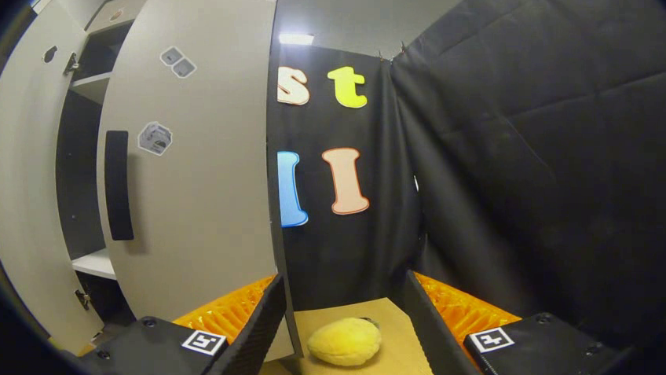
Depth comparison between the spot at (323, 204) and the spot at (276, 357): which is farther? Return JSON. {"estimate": "spot at (323, 204)"}
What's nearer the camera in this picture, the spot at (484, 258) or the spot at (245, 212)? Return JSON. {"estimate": "spot at (245, 212)"}
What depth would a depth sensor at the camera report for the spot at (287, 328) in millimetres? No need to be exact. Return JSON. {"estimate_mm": 373}
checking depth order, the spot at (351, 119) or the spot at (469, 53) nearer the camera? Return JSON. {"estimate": "spot at (469, 53)"}
